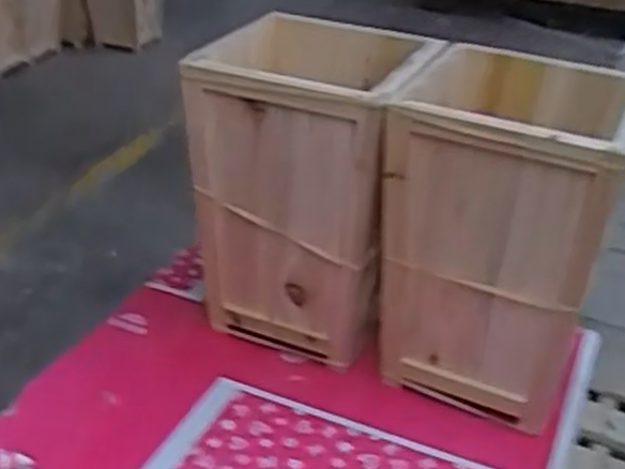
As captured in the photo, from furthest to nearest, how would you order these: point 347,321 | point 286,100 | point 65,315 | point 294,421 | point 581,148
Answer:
point 65,315 → point 347,321 → point 294,421 → point 286,100 → point 581,148

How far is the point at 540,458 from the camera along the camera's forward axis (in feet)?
3.205

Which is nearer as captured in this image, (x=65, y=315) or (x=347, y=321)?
(x=347, y=321)

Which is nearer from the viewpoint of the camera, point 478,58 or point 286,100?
point 286,100

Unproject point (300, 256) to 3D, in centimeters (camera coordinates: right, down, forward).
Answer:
(-1.5, 2.6, 103.3)

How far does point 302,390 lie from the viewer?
106.6cm

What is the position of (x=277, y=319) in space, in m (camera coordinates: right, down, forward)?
(-0.045, 0.111, 1.116)

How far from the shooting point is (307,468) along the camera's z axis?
95.3 cm

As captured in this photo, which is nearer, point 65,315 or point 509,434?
point 509,434

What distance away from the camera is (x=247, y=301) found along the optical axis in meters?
1.119

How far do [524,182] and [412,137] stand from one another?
0.398 feet

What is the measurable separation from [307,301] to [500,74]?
36.9 cm

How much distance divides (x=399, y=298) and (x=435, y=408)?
0.149 meters

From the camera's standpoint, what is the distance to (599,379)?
1722 millimetres

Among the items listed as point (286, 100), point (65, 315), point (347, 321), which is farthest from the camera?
point (65, 315)

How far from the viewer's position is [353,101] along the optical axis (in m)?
0.886

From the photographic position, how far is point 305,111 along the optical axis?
92.1 cm

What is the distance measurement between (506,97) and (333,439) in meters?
0.477

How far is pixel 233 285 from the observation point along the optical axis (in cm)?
111.5

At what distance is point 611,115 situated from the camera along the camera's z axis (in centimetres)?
104.1

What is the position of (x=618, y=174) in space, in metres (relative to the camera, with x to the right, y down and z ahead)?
(0.298, -0.059, 0.843)

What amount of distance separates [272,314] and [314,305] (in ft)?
0.212

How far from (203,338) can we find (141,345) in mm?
84
